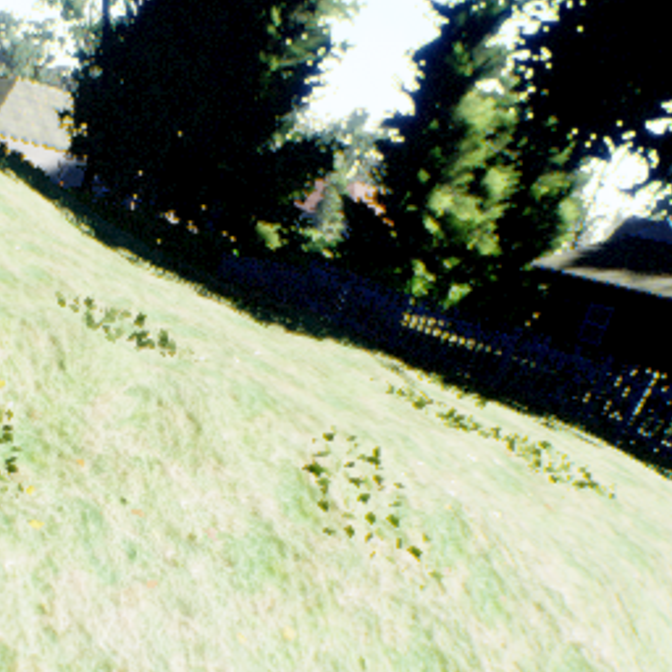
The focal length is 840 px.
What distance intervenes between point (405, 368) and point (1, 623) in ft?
32.5

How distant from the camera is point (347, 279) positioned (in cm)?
2156

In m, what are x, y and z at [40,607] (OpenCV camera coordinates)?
(-1.77, 1.64, 4.70)

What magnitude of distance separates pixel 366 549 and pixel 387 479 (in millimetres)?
1097

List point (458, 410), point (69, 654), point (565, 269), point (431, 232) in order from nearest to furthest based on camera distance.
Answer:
point (69, 654) < point (458, 410) < point (565, 269) < point (431, 232)

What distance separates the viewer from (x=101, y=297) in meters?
9.21

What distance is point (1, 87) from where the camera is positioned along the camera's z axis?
67.1 m

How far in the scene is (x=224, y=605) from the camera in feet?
18.3

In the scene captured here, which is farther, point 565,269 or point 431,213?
point 431,213

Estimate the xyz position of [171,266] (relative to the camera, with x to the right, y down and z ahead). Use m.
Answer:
(-2.93, -1.21, 14.94)

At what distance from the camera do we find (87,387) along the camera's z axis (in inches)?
271

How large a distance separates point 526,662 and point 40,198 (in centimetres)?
1076

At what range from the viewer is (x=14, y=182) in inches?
538

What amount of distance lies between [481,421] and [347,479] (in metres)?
4.83

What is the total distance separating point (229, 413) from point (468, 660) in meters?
2.81

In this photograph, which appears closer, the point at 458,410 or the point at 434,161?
the point at 458,410

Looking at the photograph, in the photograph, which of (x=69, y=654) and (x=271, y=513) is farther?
(x=271, y=513)

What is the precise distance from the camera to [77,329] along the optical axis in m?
7.47

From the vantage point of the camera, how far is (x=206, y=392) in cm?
748

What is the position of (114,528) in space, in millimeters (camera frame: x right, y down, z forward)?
(-1526, 1337, 5570)

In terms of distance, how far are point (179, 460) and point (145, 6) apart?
38318 mm

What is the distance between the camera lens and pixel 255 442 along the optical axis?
23.8ft

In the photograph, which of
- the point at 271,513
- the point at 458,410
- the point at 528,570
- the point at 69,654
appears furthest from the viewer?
the point at 458,410
